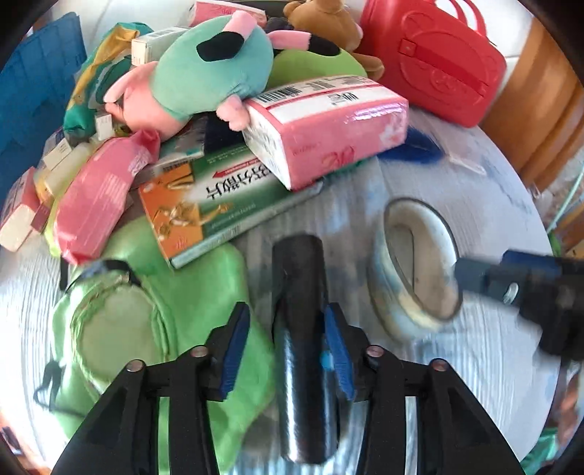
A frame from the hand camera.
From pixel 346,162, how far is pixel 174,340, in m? 0.173 metres
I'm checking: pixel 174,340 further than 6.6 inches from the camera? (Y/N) N
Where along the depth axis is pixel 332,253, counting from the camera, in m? 0.177 metres
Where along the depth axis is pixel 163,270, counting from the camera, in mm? 147 millimetres
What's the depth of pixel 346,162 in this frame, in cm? 15.3 centimetres
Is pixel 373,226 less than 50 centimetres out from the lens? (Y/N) Y
